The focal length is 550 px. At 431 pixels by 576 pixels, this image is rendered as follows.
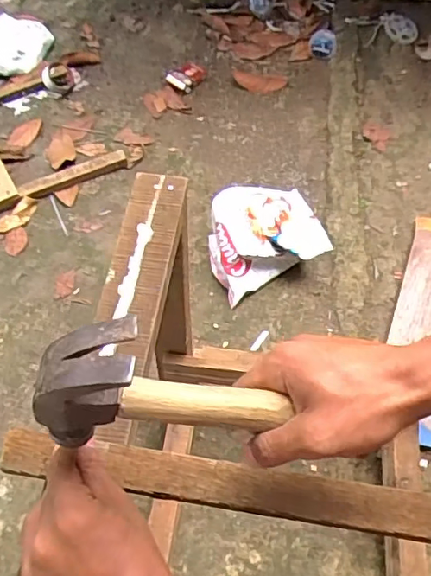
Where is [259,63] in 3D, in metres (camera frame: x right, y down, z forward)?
(0.118, -0.596, 1.479)

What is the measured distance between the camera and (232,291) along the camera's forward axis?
1098 mm

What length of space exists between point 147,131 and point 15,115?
31.5cm

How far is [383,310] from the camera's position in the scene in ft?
3.611

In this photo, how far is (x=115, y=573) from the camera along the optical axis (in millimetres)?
323

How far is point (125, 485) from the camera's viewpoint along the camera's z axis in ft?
1.333

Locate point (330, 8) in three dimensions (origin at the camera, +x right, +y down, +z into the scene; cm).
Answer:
(32.5, -78.8, 157.1)

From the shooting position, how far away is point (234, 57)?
1.483 meters

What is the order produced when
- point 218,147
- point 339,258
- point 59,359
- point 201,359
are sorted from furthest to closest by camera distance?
point 218,147
point 339,258
point 201,359
point 59,359

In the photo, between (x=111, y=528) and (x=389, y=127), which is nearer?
(x=111, y=528)

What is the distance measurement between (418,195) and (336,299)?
364 millimetres

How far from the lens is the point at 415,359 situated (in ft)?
1.001

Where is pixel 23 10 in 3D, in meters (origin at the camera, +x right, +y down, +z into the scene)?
(-0.513, -0.740, 1.495)

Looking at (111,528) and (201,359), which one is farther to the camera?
(201,359)

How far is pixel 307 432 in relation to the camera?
11.97 inches

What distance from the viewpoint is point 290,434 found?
0.313 m

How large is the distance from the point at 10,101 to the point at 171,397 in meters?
1.234

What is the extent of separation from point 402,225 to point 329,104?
15.05 inches

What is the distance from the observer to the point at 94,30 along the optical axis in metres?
1.497

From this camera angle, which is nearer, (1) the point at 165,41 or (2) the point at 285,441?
(2) the point at 285,441

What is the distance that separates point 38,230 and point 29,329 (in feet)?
0.785

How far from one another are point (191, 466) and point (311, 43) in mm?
1378

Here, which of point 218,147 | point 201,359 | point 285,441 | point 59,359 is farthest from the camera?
point 218,147
